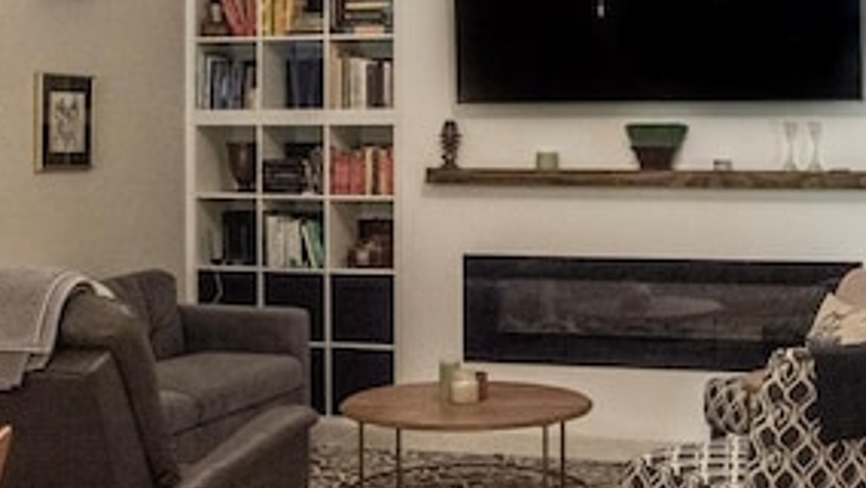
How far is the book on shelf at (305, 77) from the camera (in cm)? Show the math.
Opposite edges: (304, 44), (304, 109)
Real size ~ 31.1 cm
Size in pixels = 109 - 44 = 65 px
Focal length ~ 1430 px
Distance from the camera = focal length * real size / size in pixels = 1430 * 31.1 / 65 = 684.2 cm
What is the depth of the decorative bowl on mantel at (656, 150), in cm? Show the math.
Opposite edges: (625, 132), (688, 132)
Real size ~ 27.8 cm
Size in pixels = 688 - 625 = 63 px
Distance from the camera = focal length * real size / size in pixels = 1430 * 27.8 / 63 = 631.0 cm
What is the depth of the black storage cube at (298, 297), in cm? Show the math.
Opposite edges: (312, 273), (312, 342)
Real size ~ 32.6 cm
Size in pixels = 342 - 273 = 69 px
Distance from the camera = focal length * real size / size in pixels = 1430 * 32.6 / 69 = 675.6 cm
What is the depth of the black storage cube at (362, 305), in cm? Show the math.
Opposite edges: (362, 275), (362, 343)
Real size ~ 31.9 cm
Size in pixels = 343 - 275 = 68 px
Distance from the camera = focal length * real size / size in pixels = 1430 * 31.9 / 68 = 670.8 cm
